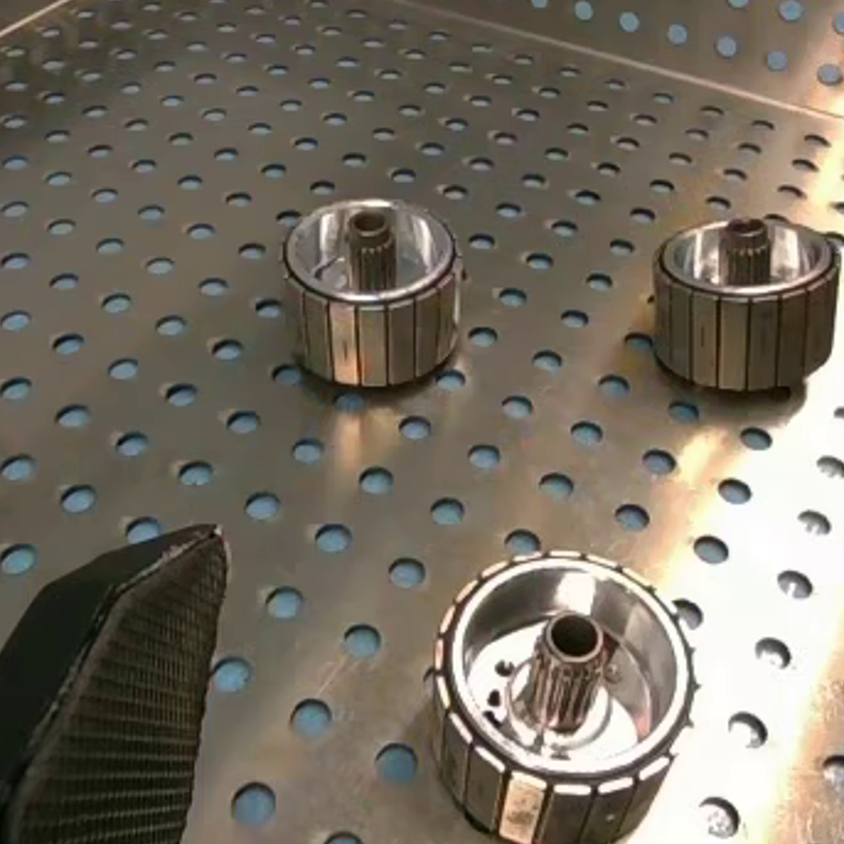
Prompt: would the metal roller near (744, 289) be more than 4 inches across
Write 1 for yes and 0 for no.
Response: 0

